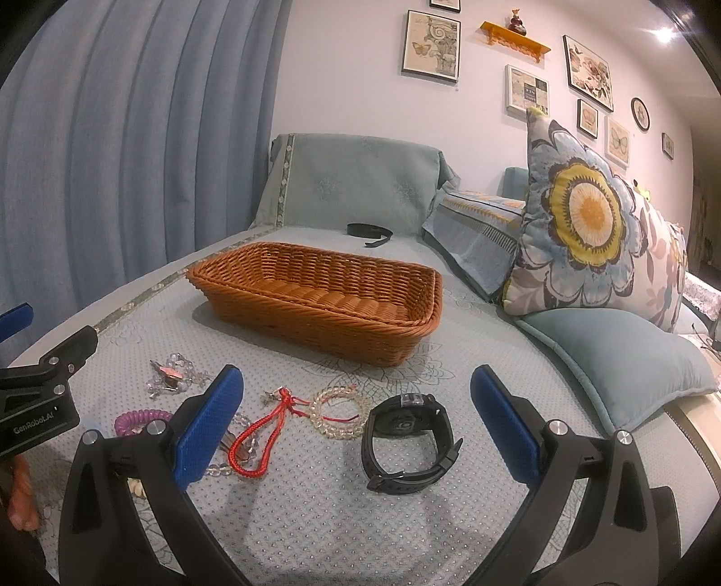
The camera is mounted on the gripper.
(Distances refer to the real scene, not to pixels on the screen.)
[request] I'm wondering how far pixel column 498, row 121 is from pixel column 285, row 223. No need to be exact. Use a full sentence.
[reply] Pixel column 285, row 223 and pixel column 498, row 121 sit about 49 inches from each other.
[request] I want to know how far pixel column 201, row 143 is from the camera. No need to be exact. Use a full sentence.
[reply] Seen from the camera, pixel column 201, row 143 lies at a depth of 27 inches.
[request] Which lies at the greater depth: pixel column 549, row 472 or pixel column 385, row 78? Use a full sentence.
[reply] Of the pair pixel column 549, row 472 and pixel column 385, row 78, the one farther out is pixel column 385, row 78.
[request] Find the depth of pixel column 341, row 180. No need to be exact. Use a full sentence.
[reply] The distance between the lens and pixel column 341, row 180 is 45 inches.
[request] Find the depth of pixel column 449, row 155. No need to be exact. Use a full sentence.
[reply] The camera is separated from pixel column 449, row 155 by 49 inches.
[request] What distance is pixel column 498, row 121 from the camera at? No need to be exact. Use a full sentence.
[reply] Pixel column 498, row 121 lies at roughly 46 inches from the camera.
[request] Are the camera and pixel column 285, row 223 more than 23 inches apart? Answer yes or no.
[reply] yes
